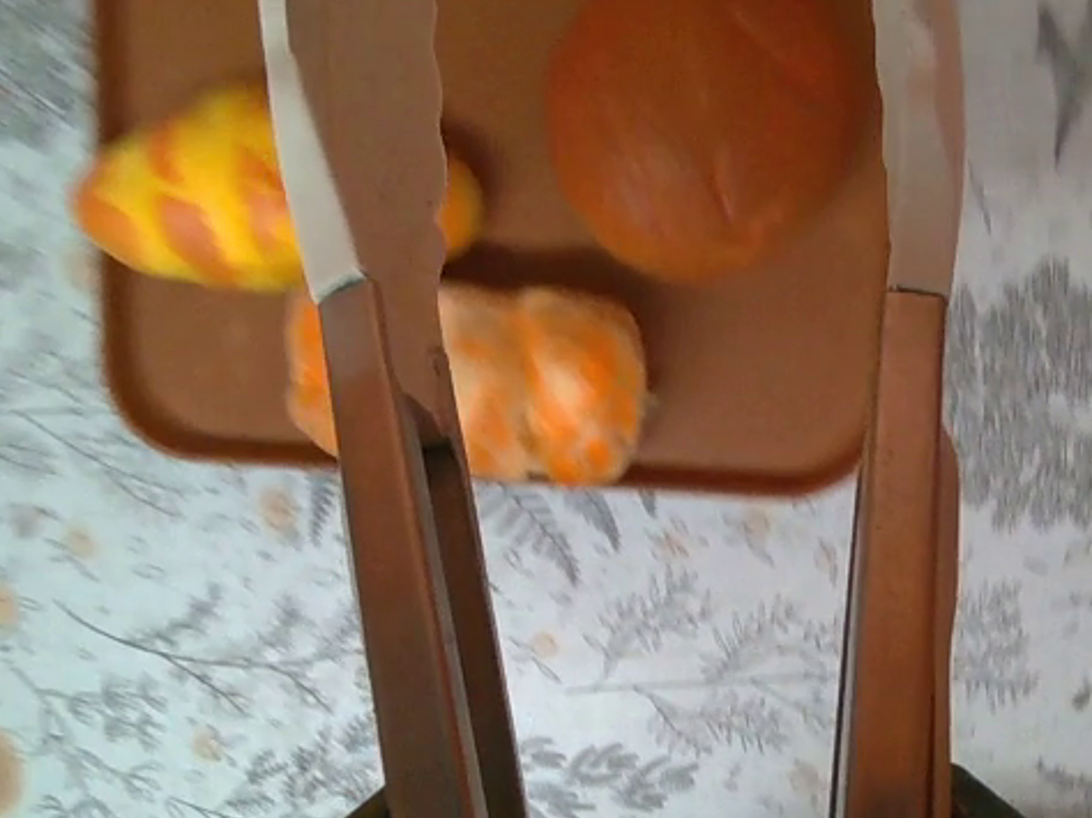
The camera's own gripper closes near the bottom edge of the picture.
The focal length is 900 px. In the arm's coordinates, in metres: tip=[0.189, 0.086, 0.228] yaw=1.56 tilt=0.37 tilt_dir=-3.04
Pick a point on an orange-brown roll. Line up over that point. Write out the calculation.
Orange-brown roll: pixel (551, 376)
Where the gripper would land: (696, 538)
Offset right in the image ≈ -0.042 m
Offset up in the image ≈ 0.056 m
Image right, in the arm's axes = (cos(yaw), sin(yaw)) = (cos(1.56), sin(1.56)) = (0.011, 1.000)
Image up, in the arm's axes = (-sin(yaw), cos(yaw)) = (-1.000, 0.011)
Move = offset right × image right + offset up × image up = -0.042 × (0.011, 1.000) + 0.056 × (-1.000, 0.011) = (-0.056, -0.041) m
New position = tip + move = (0.189, 0.086) + (-0.056, -0.041) = (0.133, 0.045) m
Distance to move = √((-0.056)² + (-0.041)²) = 0.069 m
Lined up already (within 0.02 m)? 0.069 ≥ 0.02, so no
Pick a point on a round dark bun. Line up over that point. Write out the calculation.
Round dark bun: pixel (701, 102)
Where the gripper would land: (696, 538)
Offset right in the image ≈ 0.004 m
Offset up in the image ≈ 0.129 m
Image right, in the arm's axes = (cos(yaw), sin(yaw)) = (cos(1.56), sin(1.56)) = (0.011, 1.000)
Image up, in the arm's axes = (-sin(yaw), cos(yaw)) = (-1.000, 0.011)
Move = offset right × image right + offset up × image up = 0.004 × (0.011, 1.000) + 0.129 × (-1.000, 0.011) = (-0.129, 0.005) m
New position = tip + move = (0.189, 0.086) + (-0.129, 0.005) = (0.060, 0.091) m
Distance to move = √((-0.129)² + 0.005²) = 0.129 m
Lined up already (within 0.02 m)? 0.129 ≥ 0.02, so no
